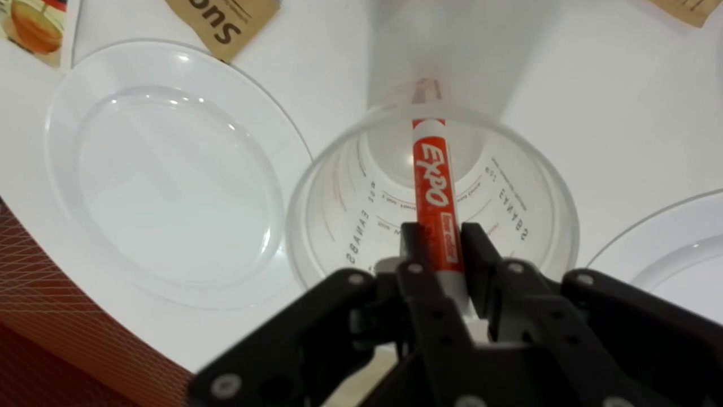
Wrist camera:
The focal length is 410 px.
Query: depth of pixel (x=375, y=183) relative to pixel (x=268, y=349), how much more
[cm]
Result: 14.9
Query: In this image, is the red marker located at (x=434, y=175) over 10cm away from the camera?
Result: yes
Query: Which is closest to the camera between pixel (x=4, y=176) and pixel (x=647, y=170)?
Result: pixel (x=647, y=170)
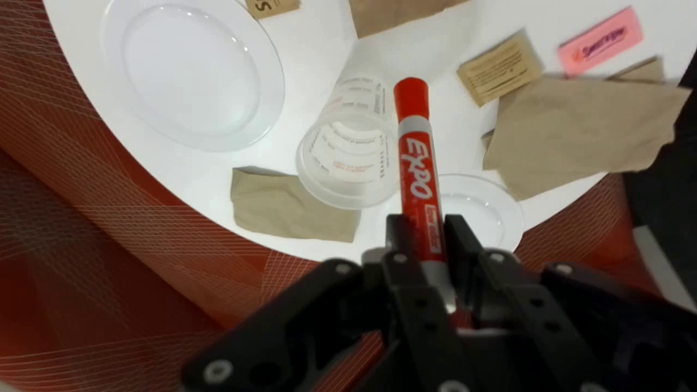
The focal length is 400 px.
Query: In this image, is the marker located at (x=416, y=168) over 9cm away from the camera?
Result: yes
Query: Which is closest to the camera between pixel (x=392, y=331) and pixel (x=546, y=117)?
Result: pixel (x=392, y=331)
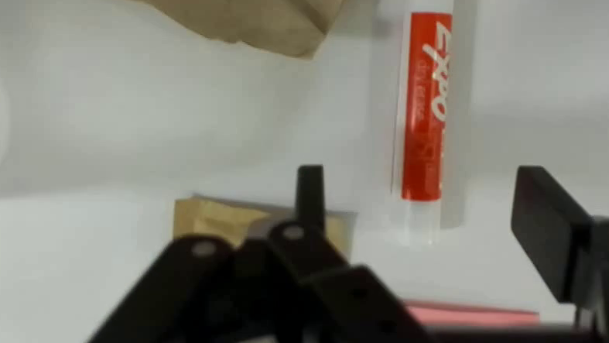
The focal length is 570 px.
Query: In this image, is the whole marker located at (x=426, y=88) over 50cm away from the camera?
Result: no
Query: Which is closest to the camera between pixel (x=538, y=234) and pixel (x=425, y=127)?
Result: pixel (x=538, y=234)
